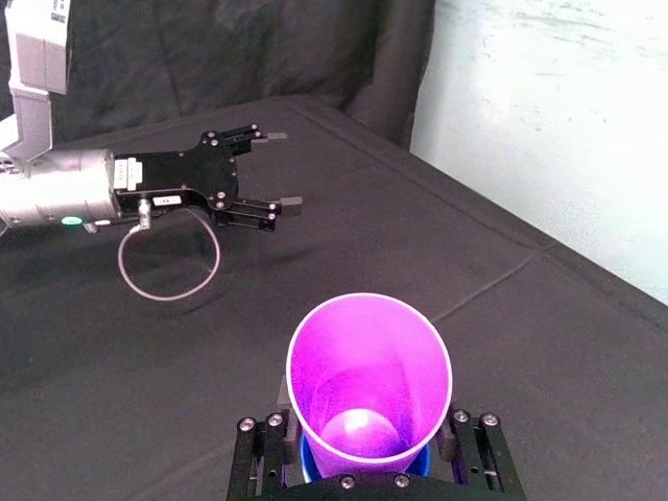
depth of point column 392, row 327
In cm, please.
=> 17.1 cm
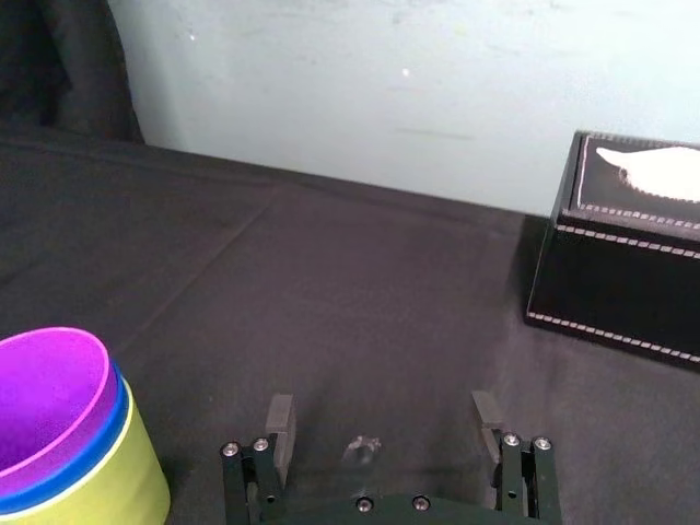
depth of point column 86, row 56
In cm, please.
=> 69.7 cm
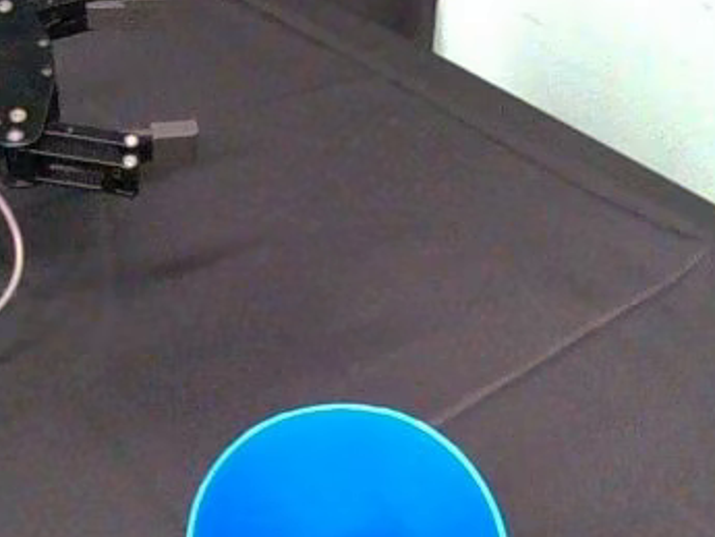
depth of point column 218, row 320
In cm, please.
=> 38.5 cm
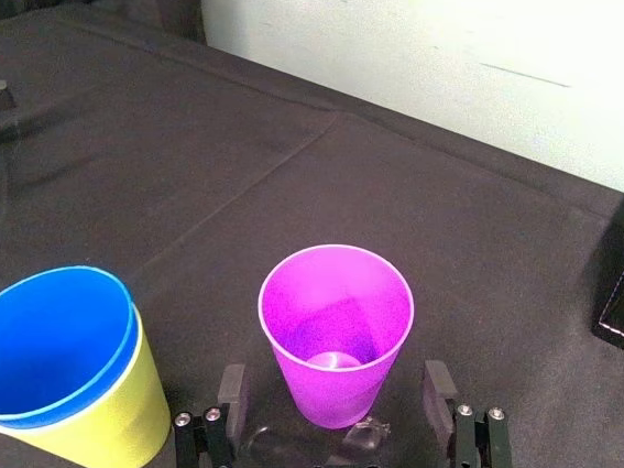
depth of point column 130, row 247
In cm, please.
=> 31.7 cm
